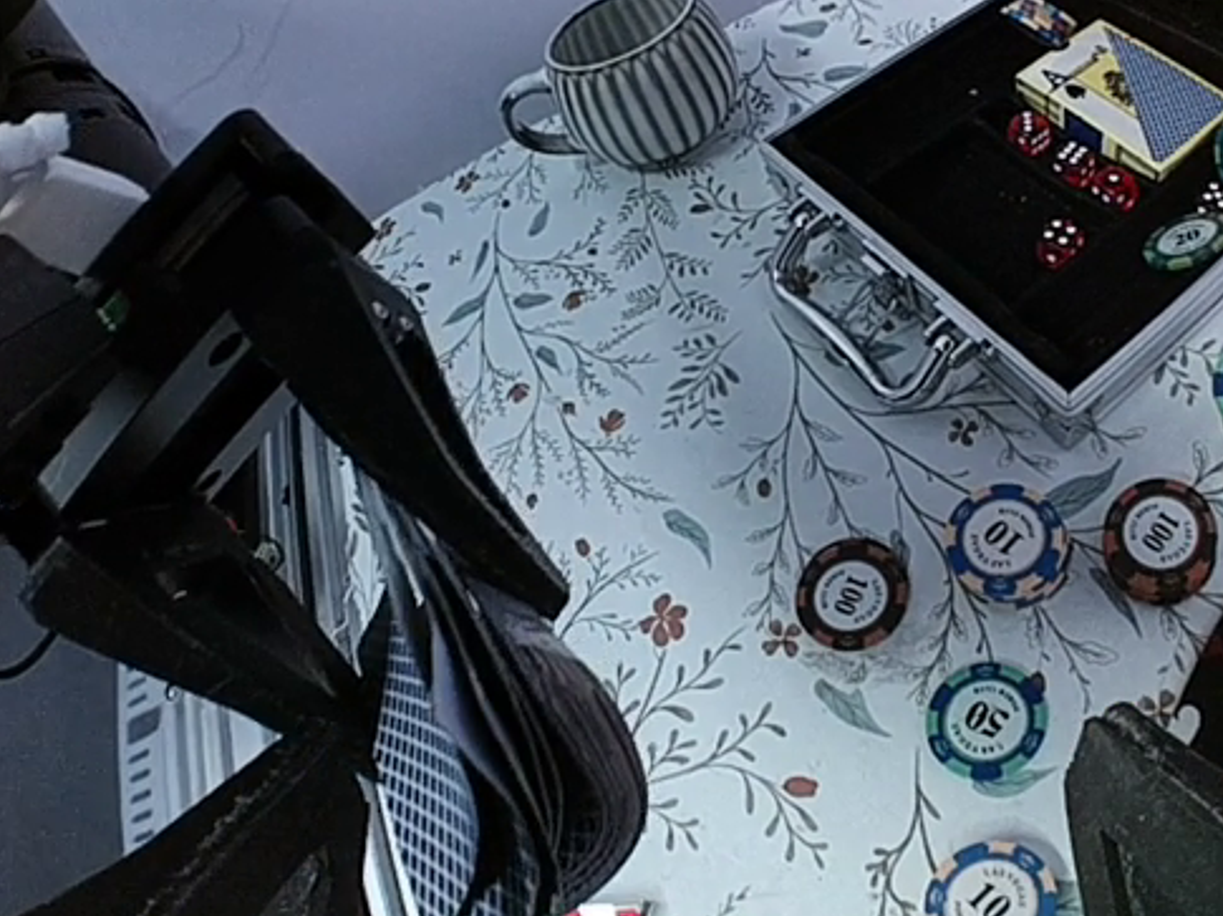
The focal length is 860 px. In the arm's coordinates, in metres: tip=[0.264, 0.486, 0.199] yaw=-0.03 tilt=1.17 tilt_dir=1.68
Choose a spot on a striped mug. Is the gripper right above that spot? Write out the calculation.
Striped mug: pixel (641, 74)
Where the gripper would land: (902, 869)
Offset right in the picture: about -0.066 m
Offset up in the picture: about 0.346 m
Picture right, in the arm's axes = (cos(yaw), sin(yaw)) = (cos(-0.03), sin(-0.03)) = (1.000, -0.030)
Picture up, in the arm's axes = (-sin(yaw), cos(yaw)) = (0.030, 1.000)
Move = offset right * picture right + offset up * picture up = -0.066 * (1.000, -0.030) + 0.346 * (0.030, 1.000) = (-0.056, 0.348) m
New position = tip + move = (0.264, 0.486) + (-0.056, 0.348) = (0.208, 0.834) m
Length of the move = sqrt((-0.056)^2 + 0.348^2) = 0.352 m
Lined up (within 0.02 m)? 0.352 >= 0.02, so no
